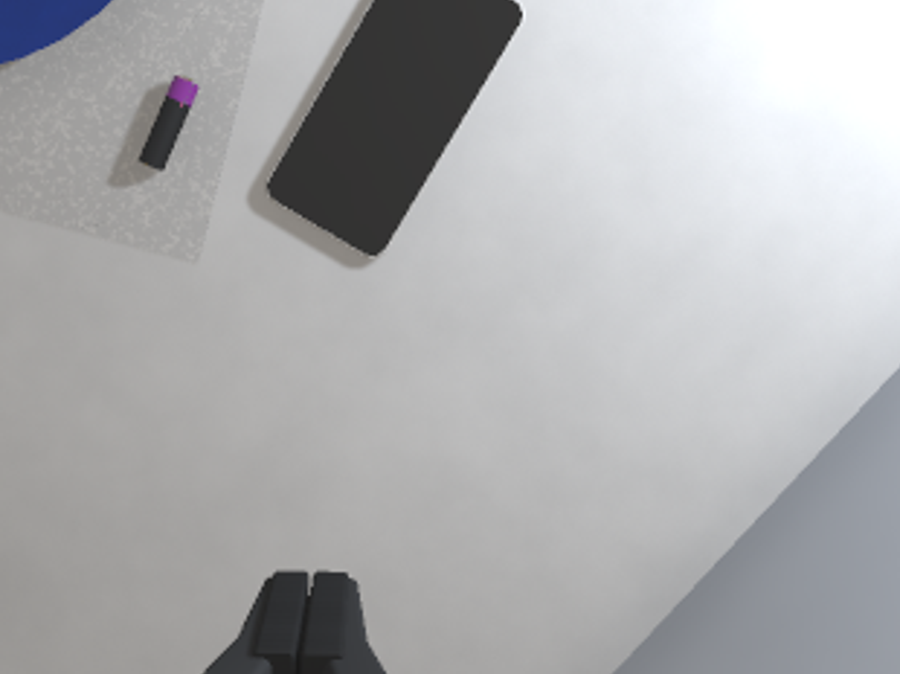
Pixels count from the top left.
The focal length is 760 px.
left or right for the battery at (169,123)
Answer in a sentence.
In this image, the battery at (169,123) sits on the gripper's left.
Are my fingertips within 40 cm of the phone at (393,100)?
yes
Give me the side offset to point (262,103), measured from the fingertips. Answer in a sentence.
The lateral shift required before the jaws line up with point (262,103) is 4.8 cm left.
Compute the distance along the gripper's forward axis from the finger tips to the battery at (169,123). Answer in a sentence.
Projected onto the approach axis, the distance from the fingertips to the battery at (169,123) comes to 26.4 cm.
If I want the jaws centered on point (262,103) vertically in the wrist view, how far up or down do I go? Answer in a sentence.
From the hand camera's perspective, point (262,103) is offset from the gripper centerline by 13.6 cm up.
